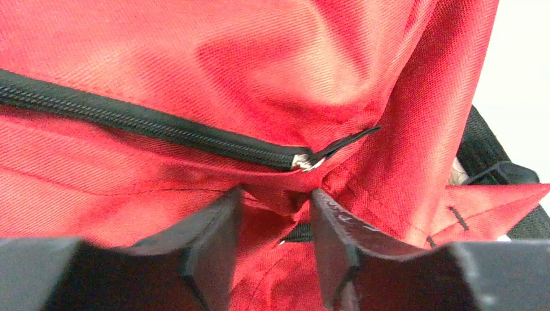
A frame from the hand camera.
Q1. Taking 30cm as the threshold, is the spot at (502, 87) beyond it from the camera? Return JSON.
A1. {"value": false}

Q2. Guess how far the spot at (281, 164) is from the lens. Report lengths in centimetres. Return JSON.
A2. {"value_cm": 12.4}

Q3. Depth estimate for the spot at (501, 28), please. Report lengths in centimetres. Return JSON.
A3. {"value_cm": 18.2}

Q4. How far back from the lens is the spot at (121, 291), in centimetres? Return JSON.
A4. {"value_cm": 4.6}

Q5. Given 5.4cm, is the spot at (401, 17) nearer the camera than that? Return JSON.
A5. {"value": false}

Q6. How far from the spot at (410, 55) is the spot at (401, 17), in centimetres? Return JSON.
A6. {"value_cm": 2.3}

